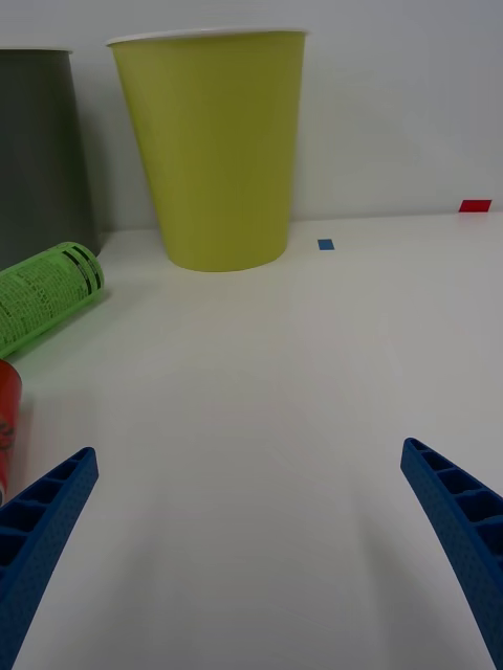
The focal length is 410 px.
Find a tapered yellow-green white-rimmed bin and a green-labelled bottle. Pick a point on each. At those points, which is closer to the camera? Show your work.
Tapered yellow-green white-rimmed bin: pixel (215, 136), depth ≈ 39.4 cm
Green-labelled bottle: pixel (30, 298), depth ≈ 34.8 cm
Depths: 34.8 < 39.4
Closer to the camera: green-labelled bottle
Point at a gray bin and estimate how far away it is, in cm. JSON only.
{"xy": [44, 186], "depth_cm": 45.2}
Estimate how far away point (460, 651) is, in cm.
16.4
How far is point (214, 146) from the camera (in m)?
0.399
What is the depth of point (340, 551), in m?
0.201
